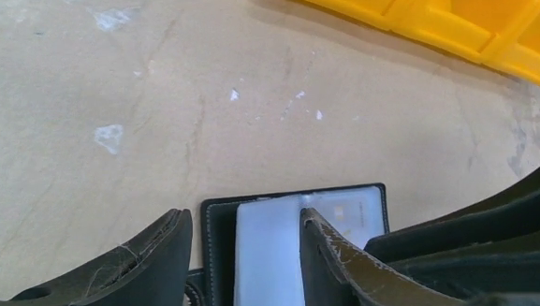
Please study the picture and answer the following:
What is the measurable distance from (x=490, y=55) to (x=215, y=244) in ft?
0.977

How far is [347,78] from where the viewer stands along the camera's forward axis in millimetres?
322

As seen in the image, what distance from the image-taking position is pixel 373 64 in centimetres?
33.8

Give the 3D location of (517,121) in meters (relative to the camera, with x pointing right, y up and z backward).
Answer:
(0.273, 0.035, -0.444)

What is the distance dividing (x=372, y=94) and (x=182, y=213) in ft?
0.790

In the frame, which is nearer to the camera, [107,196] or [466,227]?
[466,227]

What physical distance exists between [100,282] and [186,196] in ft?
0.551

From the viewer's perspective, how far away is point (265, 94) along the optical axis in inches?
11.07

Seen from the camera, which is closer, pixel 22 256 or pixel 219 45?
pixel 22 256

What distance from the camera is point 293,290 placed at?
0.266 metres

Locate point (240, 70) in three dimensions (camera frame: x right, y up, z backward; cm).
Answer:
(-2.0, 5.6, -27.3)

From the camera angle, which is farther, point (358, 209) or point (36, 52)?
point (358, 209)

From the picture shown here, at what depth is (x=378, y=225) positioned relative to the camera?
0.312 metres

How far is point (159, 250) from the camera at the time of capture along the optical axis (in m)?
0.100

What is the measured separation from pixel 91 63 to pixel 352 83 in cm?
19.4

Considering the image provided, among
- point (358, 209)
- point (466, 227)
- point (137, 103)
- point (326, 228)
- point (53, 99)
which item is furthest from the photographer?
point (358, 209)

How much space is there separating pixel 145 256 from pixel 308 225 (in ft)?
0.168

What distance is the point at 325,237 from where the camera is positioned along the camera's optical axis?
0.110 m

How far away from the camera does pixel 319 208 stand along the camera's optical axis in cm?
28.5

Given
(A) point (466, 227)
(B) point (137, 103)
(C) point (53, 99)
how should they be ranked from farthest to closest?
1. (B) point (137, 103)
2. (C) point (53, 99)
3. (A) point (466, 227)

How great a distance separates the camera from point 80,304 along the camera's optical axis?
6.2 cm

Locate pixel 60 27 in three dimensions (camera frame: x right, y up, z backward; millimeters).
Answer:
(-115, 69, -218)

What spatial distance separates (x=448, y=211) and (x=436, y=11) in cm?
17.7
